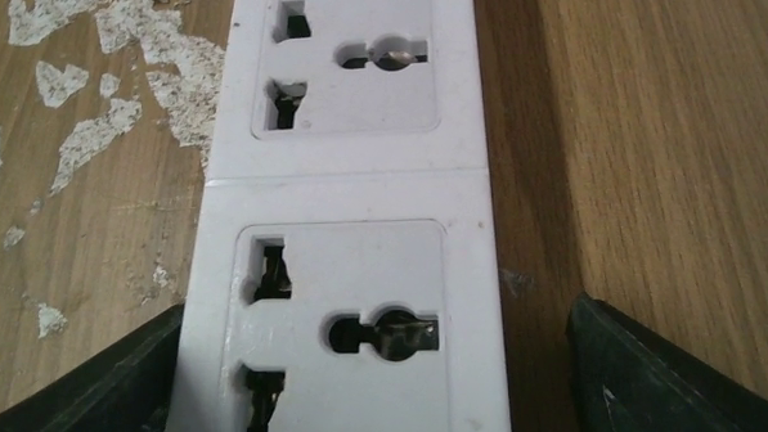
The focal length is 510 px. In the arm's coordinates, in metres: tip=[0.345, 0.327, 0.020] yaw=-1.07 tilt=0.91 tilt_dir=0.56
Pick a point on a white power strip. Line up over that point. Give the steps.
White power strip: pixel (346, 144)
Where the gripper would land: (389, 331)
Offset right in the picture ~ -0.005 m
Offset up in the picture ~ 0.028 m
Picture right, in the arm's axes = (cos(yaw), sin(yaw)) = (cos(-1.07), sin(-1.07)) = (0.480, -0.877)
Picture up, in the arm's axes = (-sin(yaw), cos(yaw)) = (0.877, 0.480)
Move = offset right * picture right + offset up * picture up = -0.005 * (0.480, -0.877) + 0.028 * (0.877, 0.480) = (0.022, 0.018) m
New position = tip + move = (0.345, 0.327) + (0.022, 0.018) = (0.367, 0.345) m
Length of the move = sqrt(0.022**2 + 0.018**2) = 0.028 m
Lined up to begin with (within 0.02 m)? 0.028 >= 0.02, so no
